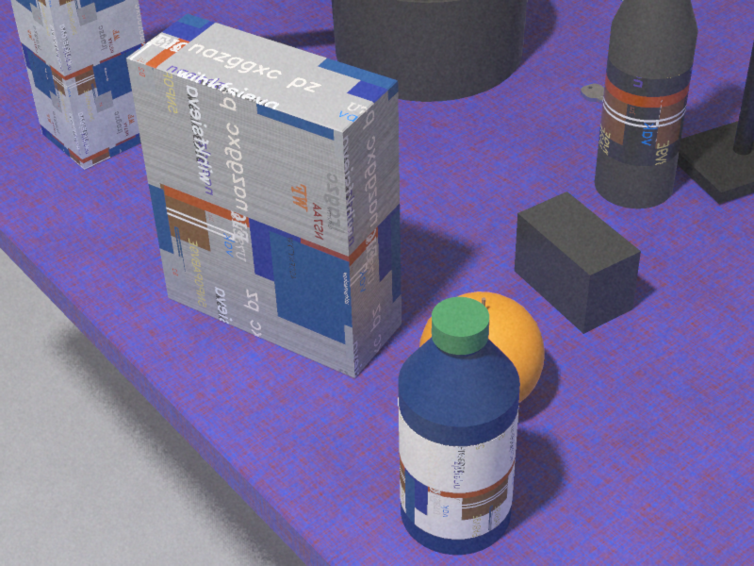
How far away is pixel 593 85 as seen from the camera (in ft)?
3.654

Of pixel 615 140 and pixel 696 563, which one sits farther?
pixel 615 140

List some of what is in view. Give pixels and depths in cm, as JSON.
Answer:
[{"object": "bottle", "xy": [457, 433], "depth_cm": 69.3}, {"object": "box", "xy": [273, 188], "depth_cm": 79.9}]

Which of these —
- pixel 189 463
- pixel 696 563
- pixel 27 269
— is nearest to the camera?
pixel 696 563

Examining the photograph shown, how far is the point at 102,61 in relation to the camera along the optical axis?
1005 millimetres

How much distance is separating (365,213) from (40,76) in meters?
0.362

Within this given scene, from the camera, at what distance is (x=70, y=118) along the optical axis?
102.0 cm

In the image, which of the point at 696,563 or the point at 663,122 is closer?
the point at 696,563

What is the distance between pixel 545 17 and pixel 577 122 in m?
0.166

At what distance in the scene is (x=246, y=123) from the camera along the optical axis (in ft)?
2.549

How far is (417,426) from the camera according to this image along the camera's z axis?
2.308ft

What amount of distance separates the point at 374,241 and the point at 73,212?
0.972 ft

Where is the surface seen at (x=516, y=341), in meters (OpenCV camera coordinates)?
(0.084, 0.036, 0.800)

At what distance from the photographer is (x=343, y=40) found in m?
1.118

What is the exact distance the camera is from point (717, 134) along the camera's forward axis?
3.405 ft

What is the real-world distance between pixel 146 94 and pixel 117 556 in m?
1.062

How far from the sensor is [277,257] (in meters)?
0.837

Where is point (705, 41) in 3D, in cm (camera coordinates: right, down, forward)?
(29.0, -21.3, 116.7)
